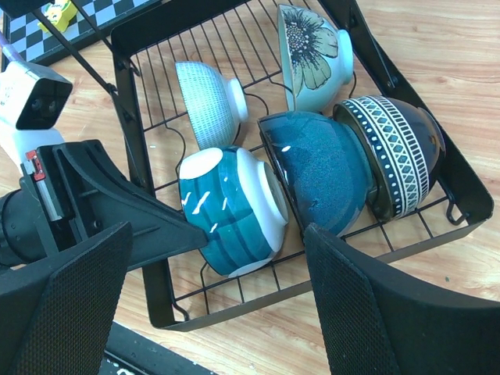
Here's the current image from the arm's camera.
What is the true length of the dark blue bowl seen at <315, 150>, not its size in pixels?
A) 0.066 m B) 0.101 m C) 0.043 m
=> B) 0.101 m
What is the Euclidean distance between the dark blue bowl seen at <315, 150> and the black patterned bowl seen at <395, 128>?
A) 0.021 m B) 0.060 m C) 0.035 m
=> B) 0.060 m
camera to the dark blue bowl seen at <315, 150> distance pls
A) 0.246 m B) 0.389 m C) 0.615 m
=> A) 0.246 m
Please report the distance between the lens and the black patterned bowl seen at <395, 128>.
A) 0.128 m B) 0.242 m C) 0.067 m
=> B) 0.242 m
